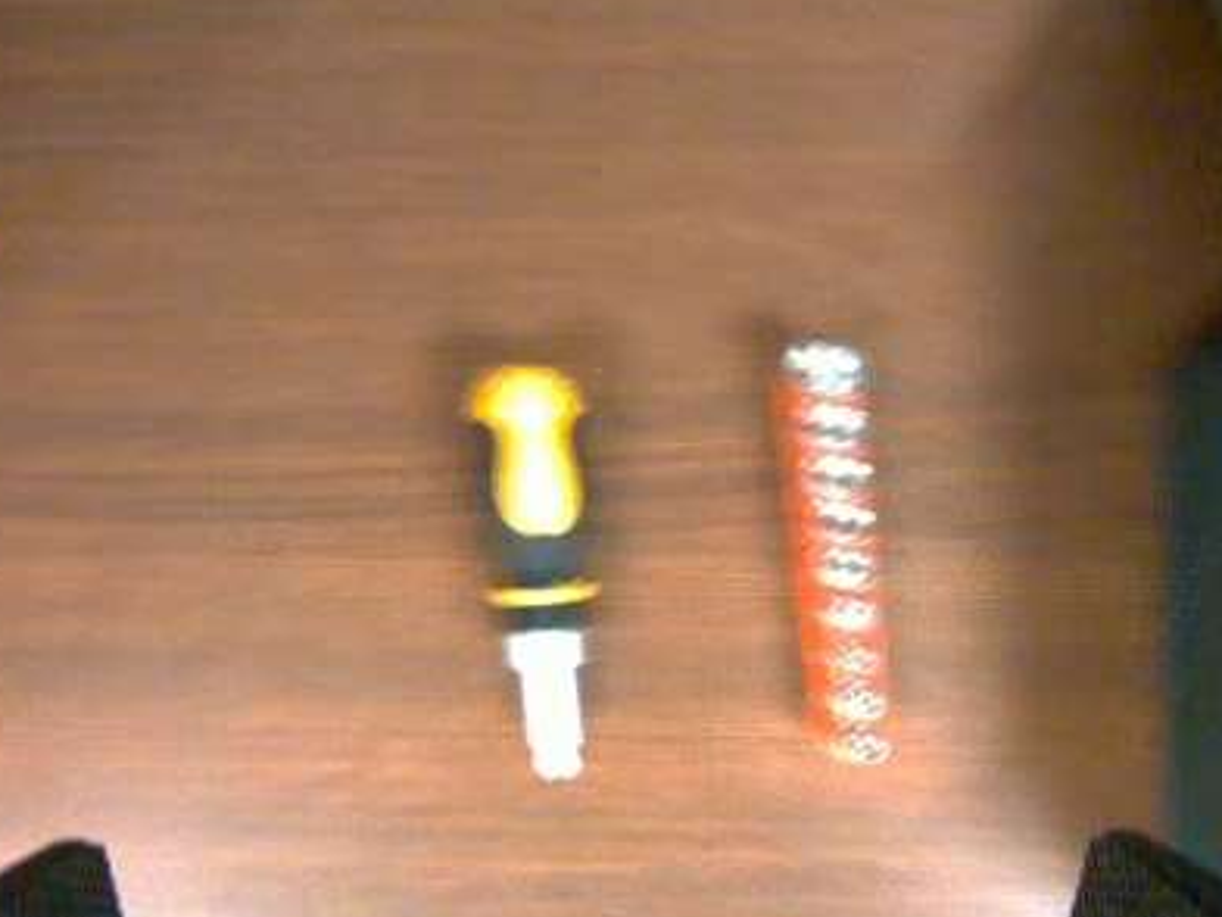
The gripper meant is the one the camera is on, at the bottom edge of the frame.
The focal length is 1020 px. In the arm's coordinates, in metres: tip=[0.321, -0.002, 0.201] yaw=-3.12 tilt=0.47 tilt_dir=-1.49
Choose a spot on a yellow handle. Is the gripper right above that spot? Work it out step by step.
Yellow handle: at (528, 403)
Spot straight below the gripper: (621, 654)
Error right in the image ≈ -0.026 m
Error up in the image ≈ 0.072 m
Image right, in the arm's axes = (cos(yaw), sin(yaw)) = (cos(-3.12), sin(-3.12)) = (-1.000, -0.022)
Image up, in the arm's axes = (-sin(yaw), cos(yaw)) = (0.022, -1.000)
Move = error right × image right + error up × image up = -0.026 × (-1.000, -0.022) + 0.072 × (0.022, -1.000) = (0.028, -0.071) m
Target = tip + move = (0.321, -0.002) + (0.028, -0.071) = (0.349, -0.073) m
Length of the move = √(0.028² + (-0.071)²) = 0.076 m
Lined up (within 0.02 m)? 0.076 ≥ 0.02, so no
